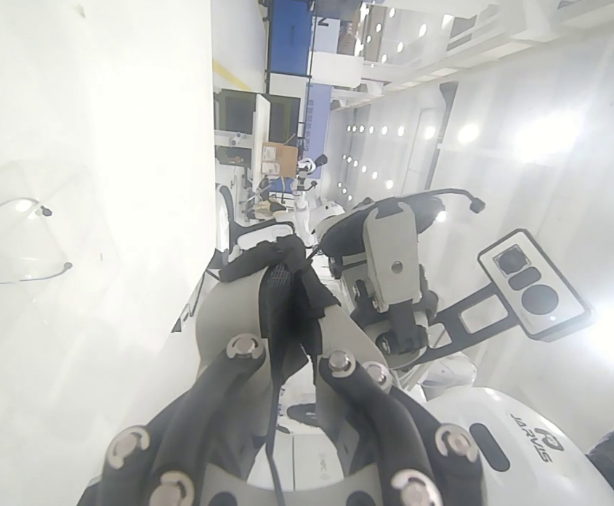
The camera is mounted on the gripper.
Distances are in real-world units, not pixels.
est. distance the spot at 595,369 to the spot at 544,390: 0.6 meters
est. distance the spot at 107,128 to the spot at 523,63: 6.0 meters
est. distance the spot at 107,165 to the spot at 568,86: 5.4 meters
